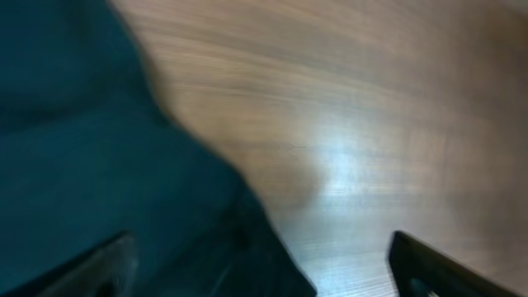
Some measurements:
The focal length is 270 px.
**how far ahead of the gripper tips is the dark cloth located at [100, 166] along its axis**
11.9 cm

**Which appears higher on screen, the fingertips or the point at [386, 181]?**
The point at [386, 181]

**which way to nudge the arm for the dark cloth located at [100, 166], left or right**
Left

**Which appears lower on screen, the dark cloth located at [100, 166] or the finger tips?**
The finger tips

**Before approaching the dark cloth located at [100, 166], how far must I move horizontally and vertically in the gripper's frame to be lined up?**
Left 13.5 cm; down 3.7 cm

